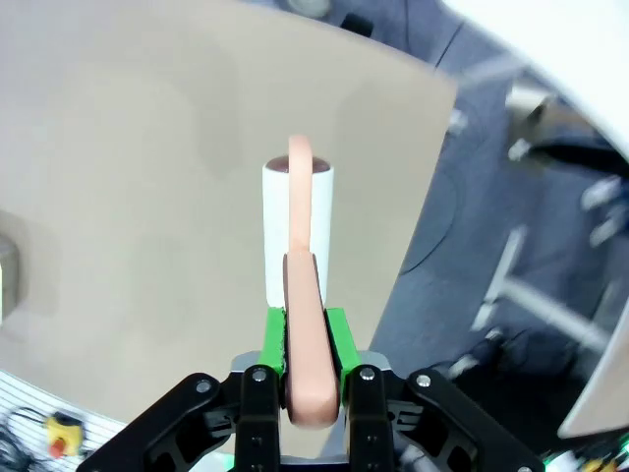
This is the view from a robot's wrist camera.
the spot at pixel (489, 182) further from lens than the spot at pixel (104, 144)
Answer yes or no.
Yes
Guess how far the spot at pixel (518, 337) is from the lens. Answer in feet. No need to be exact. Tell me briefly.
5 feet from the camera.
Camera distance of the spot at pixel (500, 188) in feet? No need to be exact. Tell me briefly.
Maybe 4 feet.
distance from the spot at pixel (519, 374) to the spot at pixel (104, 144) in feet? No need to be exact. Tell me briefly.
6 feet or so.
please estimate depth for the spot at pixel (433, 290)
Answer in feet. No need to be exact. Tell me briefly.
About 5 feet.
